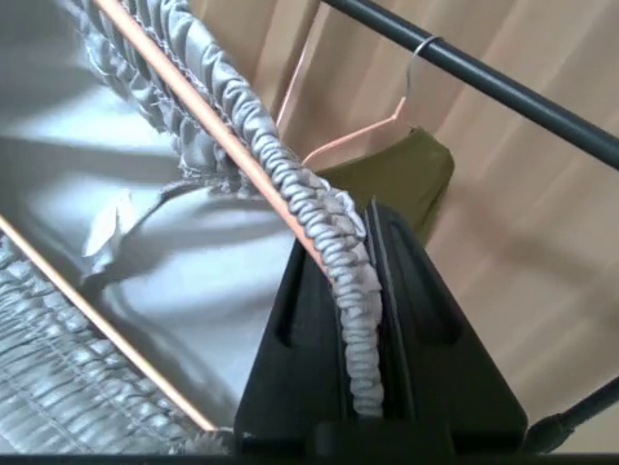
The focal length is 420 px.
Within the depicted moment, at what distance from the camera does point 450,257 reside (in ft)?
2.436

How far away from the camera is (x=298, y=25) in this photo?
0.624m

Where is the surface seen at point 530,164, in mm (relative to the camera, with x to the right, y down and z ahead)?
(323, -99, 605)

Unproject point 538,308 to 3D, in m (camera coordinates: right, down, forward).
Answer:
(0.393, 0.130, 0.712)

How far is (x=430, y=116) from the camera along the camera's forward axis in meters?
0.639

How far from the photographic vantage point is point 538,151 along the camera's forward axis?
59.2 centimetres

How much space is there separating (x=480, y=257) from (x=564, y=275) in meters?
0.129

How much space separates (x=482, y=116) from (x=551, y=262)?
0.261 meters

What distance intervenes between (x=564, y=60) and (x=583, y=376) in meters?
0.546

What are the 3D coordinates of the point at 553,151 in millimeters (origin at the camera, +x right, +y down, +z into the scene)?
(344, -113, 582)

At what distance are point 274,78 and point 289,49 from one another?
0.189 ft

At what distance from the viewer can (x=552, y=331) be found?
0.718m

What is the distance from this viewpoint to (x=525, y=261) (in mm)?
682

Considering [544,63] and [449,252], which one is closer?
[544,63]

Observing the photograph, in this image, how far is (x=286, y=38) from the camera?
0.640 metres

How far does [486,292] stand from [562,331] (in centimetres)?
13.8

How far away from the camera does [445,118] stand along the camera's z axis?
630mm

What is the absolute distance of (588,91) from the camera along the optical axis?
1.722 feet

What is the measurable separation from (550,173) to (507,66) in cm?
16.6
